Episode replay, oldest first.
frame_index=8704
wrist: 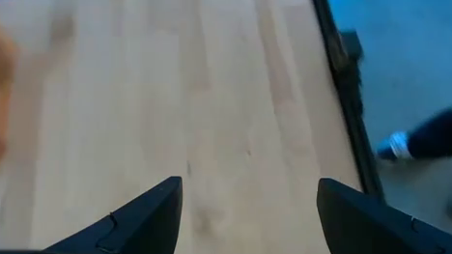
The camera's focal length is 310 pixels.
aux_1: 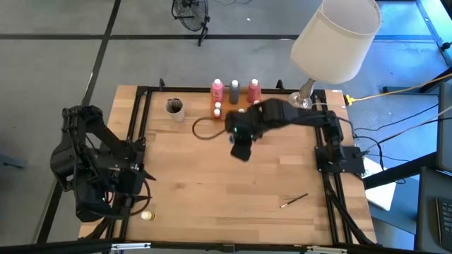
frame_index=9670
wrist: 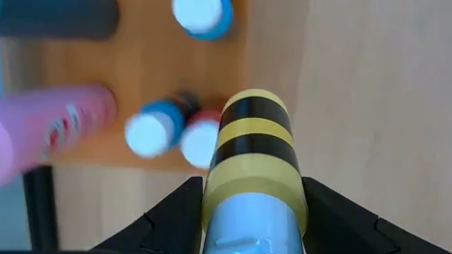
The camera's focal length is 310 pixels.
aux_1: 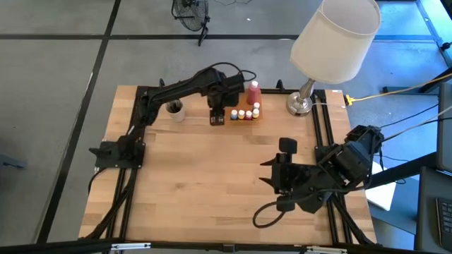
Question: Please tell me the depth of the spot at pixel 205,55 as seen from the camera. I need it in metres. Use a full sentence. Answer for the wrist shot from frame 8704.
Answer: The image puts the spot at pixel 205,55 at a depth of 0.524 meters.

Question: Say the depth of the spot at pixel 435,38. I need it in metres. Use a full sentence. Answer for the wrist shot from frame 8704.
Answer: The camera is separated from the spot at pixel 435,38 by 1.446 meters.

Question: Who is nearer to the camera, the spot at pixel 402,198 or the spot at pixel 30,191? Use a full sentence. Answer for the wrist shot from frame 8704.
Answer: Weighing the spot at pixel 402,198 against the spot at pixel 30,191 for camera distance, the nearer is the spot at pixel 30,191.

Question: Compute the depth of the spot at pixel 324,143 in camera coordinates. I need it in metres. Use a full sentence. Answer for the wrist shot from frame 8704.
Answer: Seen from the camera, the spot at pixel 324,143 lies at a depth of 0.456 meters.

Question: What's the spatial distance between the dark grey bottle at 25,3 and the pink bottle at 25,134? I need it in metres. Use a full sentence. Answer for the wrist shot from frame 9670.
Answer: As the crow flies, the dark grey bottle at 25,3 to the pink bottle at 25,134 is 0.072 meters.

